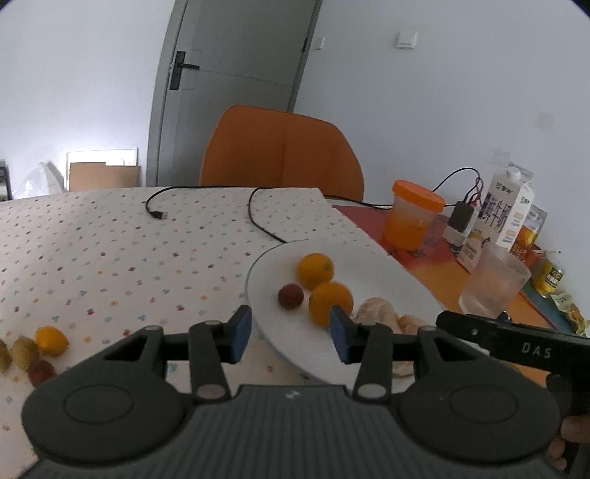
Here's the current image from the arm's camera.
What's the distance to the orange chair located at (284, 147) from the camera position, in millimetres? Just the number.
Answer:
730
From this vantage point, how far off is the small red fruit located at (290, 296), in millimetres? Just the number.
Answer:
250
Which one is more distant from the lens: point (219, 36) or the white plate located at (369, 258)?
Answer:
point (219, 36)
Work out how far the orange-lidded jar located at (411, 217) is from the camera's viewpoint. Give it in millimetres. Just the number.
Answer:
438
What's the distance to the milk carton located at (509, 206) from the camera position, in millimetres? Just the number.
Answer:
366
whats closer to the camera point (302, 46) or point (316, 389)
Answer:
point (316, 389)
